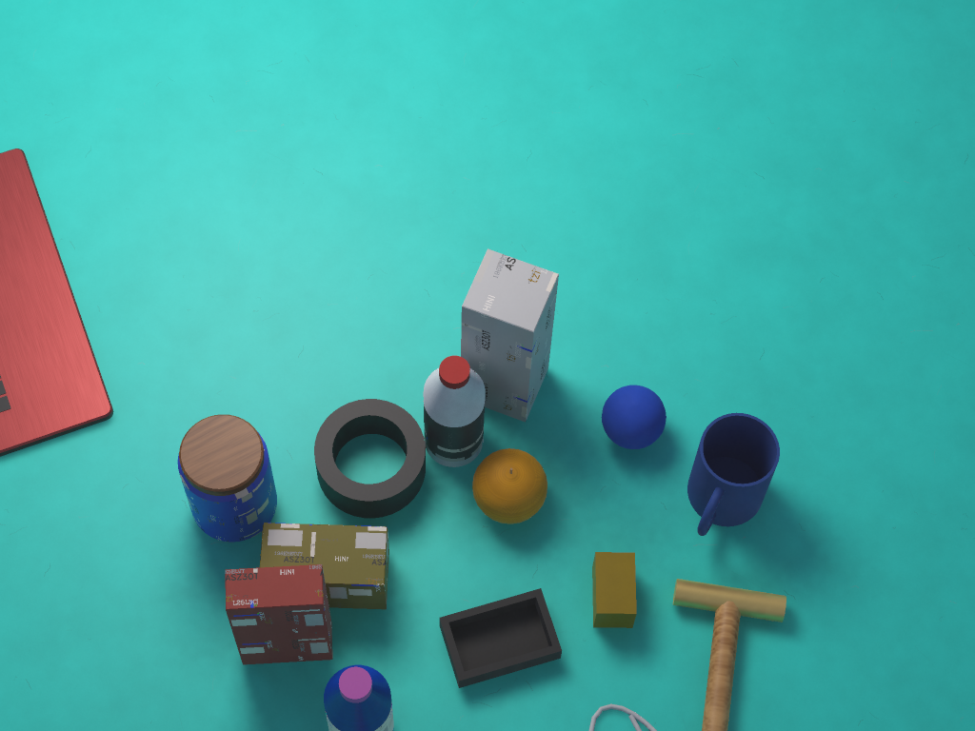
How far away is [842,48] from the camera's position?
2.277 m

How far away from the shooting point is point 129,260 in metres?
2.138

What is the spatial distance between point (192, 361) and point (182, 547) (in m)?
0.210

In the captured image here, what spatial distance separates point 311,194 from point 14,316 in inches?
13.71

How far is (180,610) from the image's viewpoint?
77.51 inches

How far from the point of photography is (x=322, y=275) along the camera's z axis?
2.135 metres

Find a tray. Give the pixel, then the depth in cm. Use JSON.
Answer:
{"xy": [500, 638], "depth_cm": 196.0}

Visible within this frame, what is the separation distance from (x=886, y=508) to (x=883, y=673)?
177 mm

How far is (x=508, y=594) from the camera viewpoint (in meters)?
1.983

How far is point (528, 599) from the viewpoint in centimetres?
195.4

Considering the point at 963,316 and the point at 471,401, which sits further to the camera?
the point at 963,316

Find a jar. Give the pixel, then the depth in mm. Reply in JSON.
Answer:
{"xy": [228, 478], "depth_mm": 1884}

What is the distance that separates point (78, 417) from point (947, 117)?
102.6 cm

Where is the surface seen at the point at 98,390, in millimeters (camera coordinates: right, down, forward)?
(-407, 26, 2058)

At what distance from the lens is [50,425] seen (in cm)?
203.9

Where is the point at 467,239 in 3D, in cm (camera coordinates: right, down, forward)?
(-2.2, -13.8, 215.8)

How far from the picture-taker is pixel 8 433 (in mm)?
2035

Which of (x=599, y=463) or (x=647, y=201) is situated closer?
(x=599, y=463)
